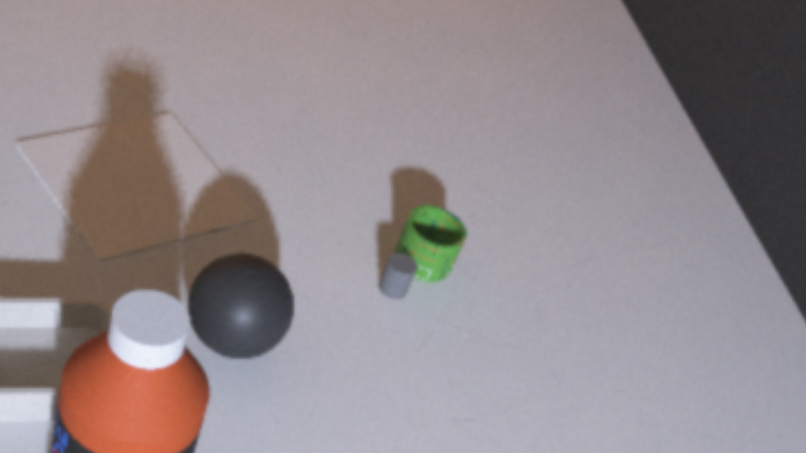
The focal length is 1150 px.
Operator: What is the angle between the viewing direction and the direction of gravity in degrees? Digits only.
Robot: 52
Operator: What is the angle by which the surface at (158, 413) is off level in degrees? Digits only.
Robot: 57
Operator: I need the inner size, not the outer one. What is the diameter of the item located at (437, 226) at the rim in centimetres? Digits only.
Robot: 3.3
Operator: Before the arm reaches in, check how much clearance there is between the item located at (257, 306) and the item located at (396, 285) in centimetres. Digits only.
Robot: 7.9
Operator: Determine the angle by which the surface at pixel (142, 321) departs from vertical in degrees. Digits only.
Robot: 90
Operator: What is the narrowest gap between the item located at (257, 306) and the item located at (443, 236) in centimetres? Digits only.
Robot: 10.5
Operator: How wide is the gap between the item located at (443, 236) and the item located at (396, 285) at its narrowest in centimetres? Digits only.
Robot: 0.9
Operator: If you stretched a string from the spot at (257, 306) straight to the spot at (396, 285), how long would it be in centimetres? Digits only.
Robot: 12.3
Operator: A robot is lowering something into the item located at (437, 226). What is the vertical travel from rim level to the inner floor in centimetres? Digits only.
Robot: 2.6
